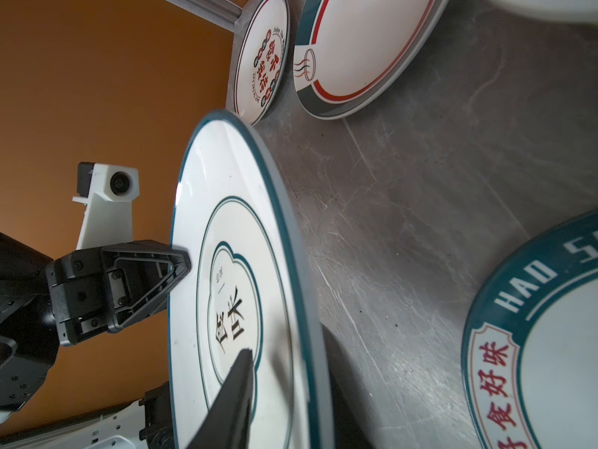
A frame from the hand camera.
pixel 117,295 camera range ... 8 inches
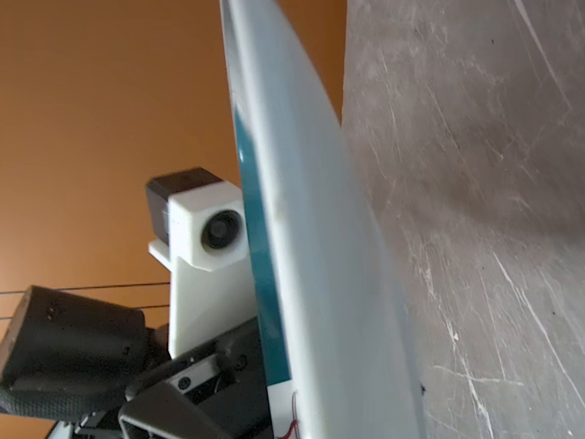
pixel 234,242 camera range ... 9 inches
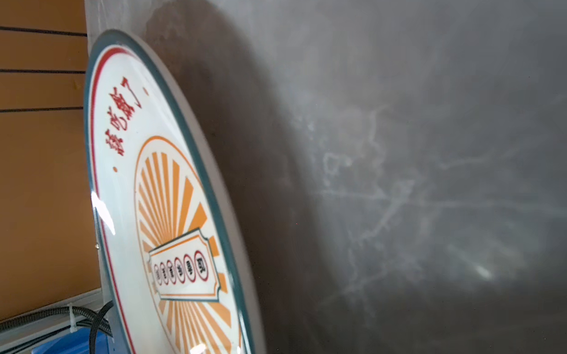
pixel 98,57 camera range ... 5 inches
